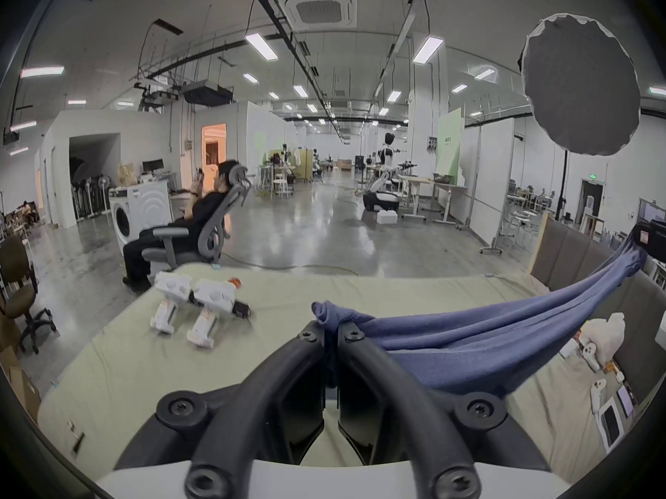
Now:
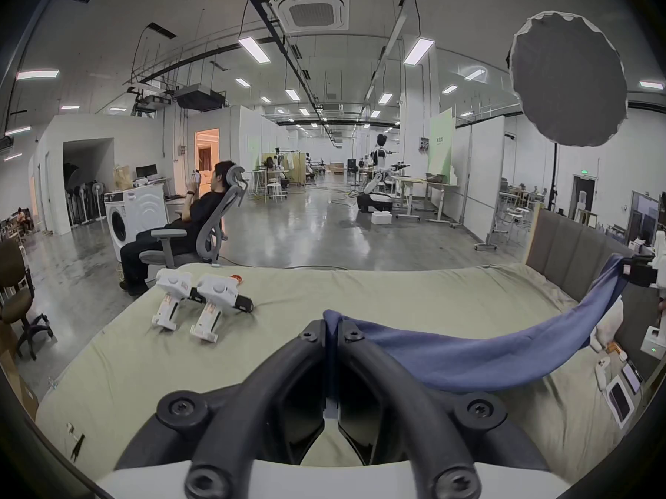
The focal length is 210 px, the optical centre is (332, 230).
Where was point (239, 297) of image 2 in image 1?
[236, 303]
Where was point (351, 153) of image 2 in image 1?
[359, 149]
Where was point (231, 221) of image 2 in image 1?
[236, 217]
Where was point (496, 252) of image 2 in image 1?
[501, 256]
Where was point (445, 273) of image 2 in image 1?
[447, 282]
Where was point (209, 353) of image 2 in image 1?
[205, 358]
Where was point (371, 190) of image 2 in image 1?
[378, 188]
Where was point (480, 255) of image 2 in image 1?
[485, 259]
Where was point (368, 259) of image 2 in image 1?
[372, 260]
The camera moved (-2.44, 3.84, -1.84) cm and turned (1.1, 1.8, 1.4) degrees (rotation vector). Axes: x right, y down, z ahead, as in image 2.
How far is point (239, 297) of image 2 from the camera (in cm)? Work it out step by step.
In image 1: (236, 303)
Lens distortion: too large to triangulate
Depth by eye ~ 62.7 cm
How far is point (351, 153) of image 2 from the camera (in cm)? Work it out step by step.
In image 1: (359, 149)
Lens distortion: small
Without the rotation = (359, 149) rotated by (-1.1, -1.8, -1.4) degrees = (350, 153)
Parallax in x = 350 - 351 = -1 px, too small to triangulate
Depth by eye ~ 685.9 cm
